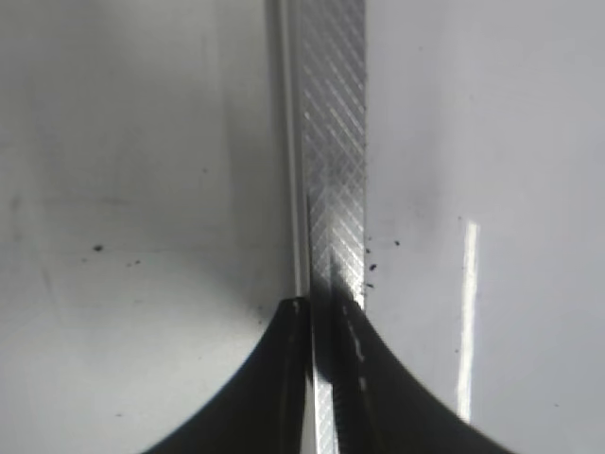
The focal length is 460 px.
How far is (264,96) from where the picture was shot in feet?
0.355

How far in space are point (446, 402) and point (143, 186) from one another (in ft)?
0.376

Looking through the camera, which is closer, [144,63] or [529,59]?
[144,63]

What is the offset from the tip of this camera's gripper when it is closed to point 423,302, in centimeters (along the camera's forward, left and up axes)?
(1.6, -3.3, 0.9)

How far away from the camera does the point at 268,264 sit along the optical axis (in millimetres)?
122

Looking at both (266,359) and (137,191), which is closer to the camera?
(266,359)

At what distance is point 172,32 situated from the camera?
0.329ft

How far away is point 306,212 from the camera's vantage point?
0.109 meters

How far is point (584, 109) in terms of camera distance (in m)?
0.132

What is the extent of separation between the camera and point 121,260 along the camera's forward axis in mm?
113

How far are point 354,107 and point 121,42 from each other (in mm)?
52

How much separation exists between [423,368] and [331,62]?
0.315 ft

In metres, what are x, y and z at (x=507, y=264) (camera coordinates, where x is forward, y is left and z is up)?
(0.141, -0.061, -0.016)

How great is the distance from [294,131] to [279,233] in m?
0.027

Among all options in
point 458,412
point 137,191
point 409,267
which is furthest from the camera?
point 458,412

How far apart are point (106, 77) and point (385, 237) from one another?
78mm

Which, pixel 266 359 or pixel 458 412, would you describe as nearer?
pixel 266 359

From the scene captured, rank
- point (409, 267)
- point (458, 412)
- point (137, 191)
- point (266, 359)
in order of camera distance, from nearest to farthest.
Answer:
point (266, 359), point (137, 191), point (409, 267), point (458, 412)

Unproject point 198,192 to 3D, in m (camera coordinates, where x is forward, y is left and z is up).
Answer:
(0.112, 0.025, 0.005)

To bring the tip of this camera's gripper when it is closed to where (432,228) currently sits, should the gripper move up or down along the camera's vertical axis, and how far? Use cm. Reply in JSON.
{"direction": "up", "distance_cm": 3.1}

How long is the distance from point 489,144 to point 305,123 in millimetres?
55

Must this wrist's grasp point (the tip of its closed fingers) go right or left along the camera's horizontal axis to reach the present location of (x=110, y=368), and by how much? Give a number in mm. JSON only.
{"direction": "left", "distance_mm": 52}

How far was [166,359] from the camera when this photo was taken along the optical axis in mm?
124

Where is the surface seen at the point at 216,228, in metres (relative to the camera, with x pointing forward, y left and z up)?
(0.116, 0.021, -0.004)

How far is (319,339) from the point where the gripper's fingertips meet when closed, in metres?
0.005

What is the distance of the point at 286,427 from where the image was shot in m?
0.070

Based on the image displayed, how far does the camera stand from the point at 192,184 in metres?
0.111
